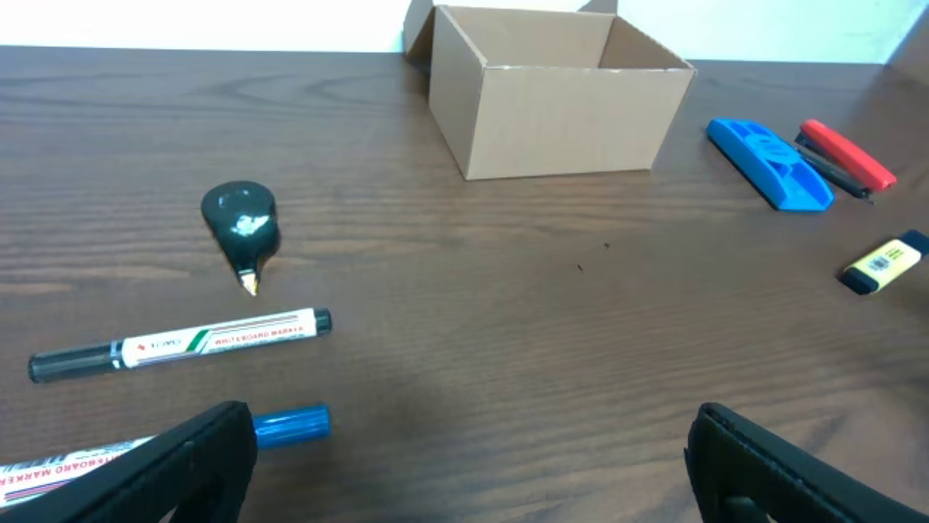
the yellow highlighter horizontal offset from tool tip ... Right 0.306 m.
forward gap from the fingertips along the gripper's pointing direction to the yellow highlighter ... 0.247 m.
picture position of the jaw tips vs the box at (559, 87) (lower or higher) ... Lower.
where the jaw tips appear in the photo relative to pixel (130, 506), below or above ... Above.
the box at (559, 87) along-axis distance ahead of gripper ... 0.305 m.
